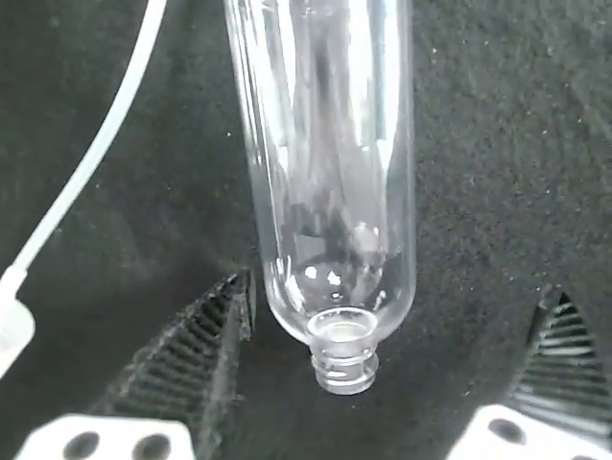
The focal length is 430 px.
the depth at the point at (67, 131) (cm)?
About 11.8 centimetres from the camera.
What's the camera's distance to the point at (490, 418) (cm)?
About 7.6 centimetres.
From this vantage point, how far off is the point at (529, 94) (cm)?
It's roughly 14.2 centimetres from the lens.
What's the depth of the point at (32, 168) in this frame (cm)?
11.9 centimetres or so.
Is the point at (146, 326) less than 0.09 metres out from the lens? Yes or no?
no
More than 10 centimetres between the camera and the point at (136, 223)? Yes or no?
yes
